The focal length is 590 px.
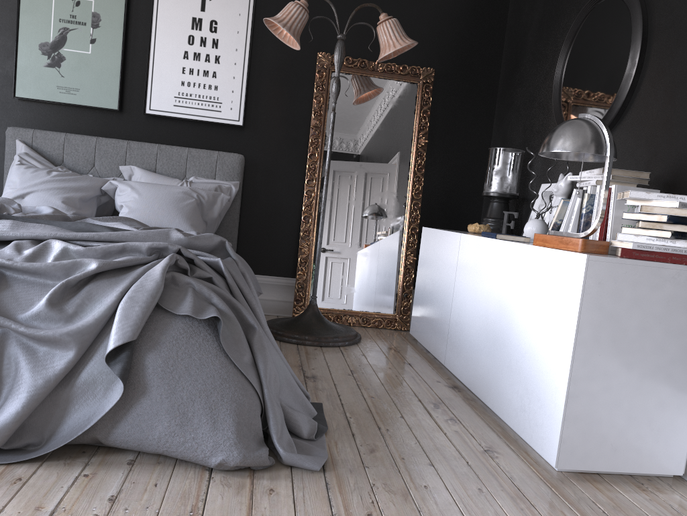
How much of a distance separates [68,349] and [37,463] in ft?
1.27

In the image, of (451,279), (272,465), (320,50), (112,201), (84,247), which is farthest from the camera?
(320,50)

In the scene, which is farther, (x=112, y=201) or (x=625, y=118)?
(x=112, y=201)

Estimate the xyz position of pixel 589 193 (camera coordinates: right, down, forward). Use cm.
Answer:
(117, -36, 283)

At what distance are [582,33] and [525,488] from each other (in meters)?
2.83

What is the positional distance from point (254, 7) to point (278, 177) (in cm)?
134

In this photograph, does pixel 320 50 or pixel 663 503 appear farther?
pixel 320 50

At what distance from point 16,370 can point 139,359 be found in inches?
16.2

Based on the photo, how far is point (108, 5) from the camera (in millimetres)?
4577

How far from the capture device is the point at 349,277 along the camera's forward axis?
16.2ft

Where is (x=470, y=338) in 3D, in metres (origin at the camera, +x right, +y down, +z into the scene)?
(0.72, 0.39, 3.35)

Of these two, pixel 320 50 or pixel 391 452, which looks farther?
pixel 320 50

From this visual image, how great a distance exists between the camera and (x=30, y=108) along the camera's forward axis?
15.2 feet

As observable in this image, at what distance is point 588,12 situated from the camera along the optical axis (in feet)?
11.9

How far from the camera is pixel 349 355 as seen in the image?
3930 mm

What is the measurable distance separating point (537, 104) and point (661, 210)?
222 centimetres

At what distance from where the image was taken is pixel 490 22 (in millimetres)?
5012

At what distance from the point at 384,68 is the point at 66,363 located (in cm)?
370

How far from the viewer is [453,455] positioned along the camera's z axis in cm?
245

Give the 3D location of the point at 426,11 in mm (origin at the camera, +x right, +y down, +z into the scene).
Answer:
(687, -2139, 4935)

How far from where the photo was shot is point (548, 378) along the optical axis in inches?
95.8

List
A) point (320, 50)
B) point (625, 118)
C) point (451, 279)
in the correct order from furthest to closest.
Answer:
point (320, 50) > point (451, 279) > point (625, 118)

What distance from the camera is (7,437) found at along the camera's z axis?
198 centimetres
